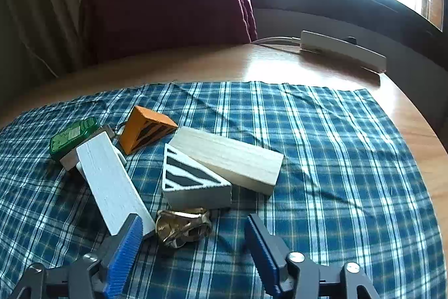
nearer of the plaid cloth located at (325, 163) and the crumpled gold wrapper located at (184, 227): the crumpled gold wrapper
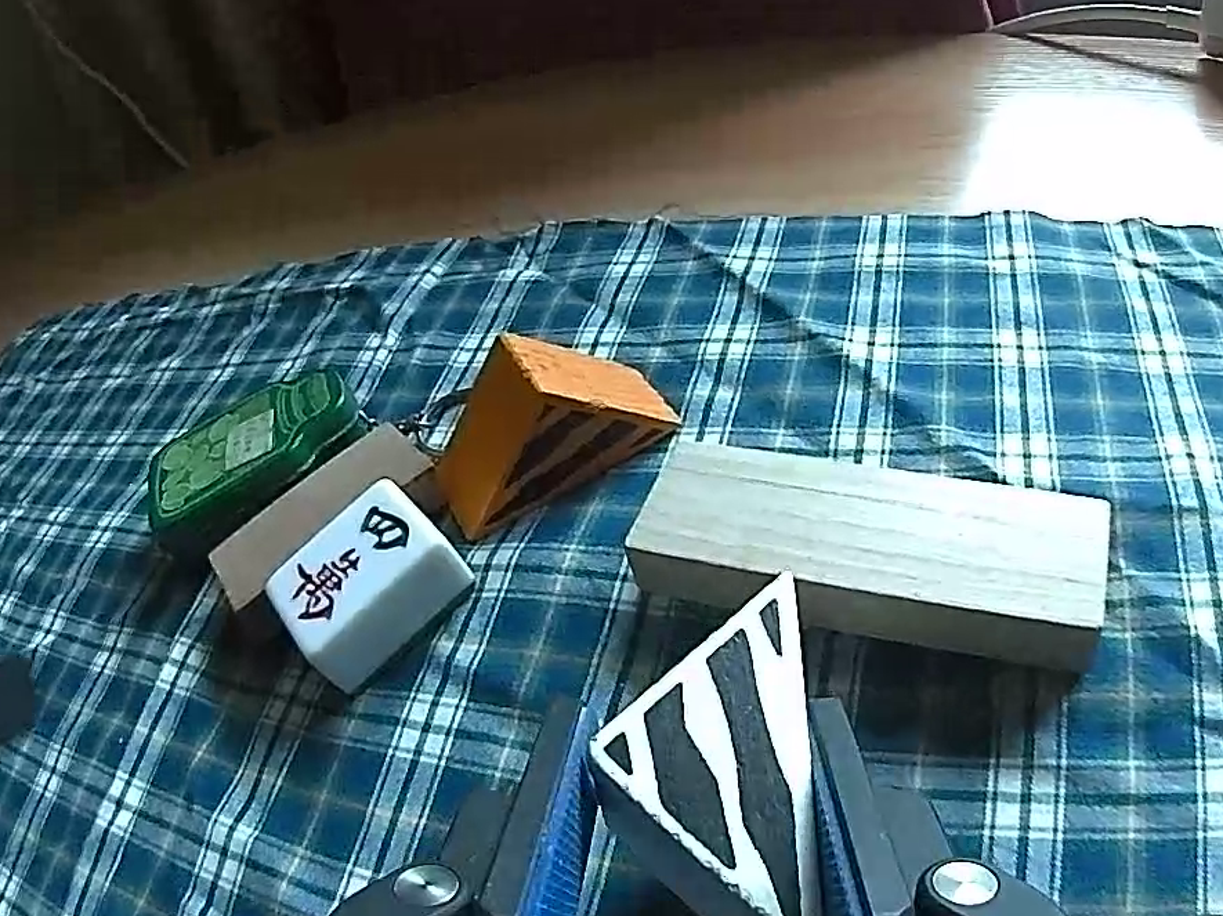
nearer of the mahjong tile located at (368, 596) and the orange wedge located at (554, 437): the mahjong tile
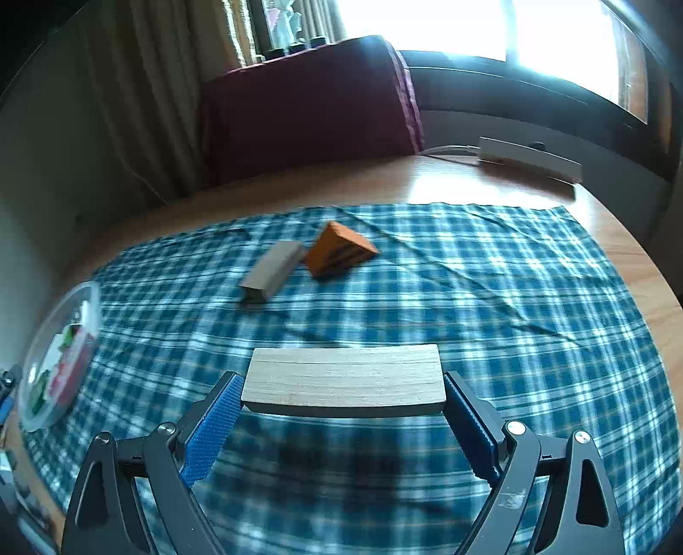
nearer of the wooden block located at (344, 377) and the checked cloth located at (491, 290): the wooden block
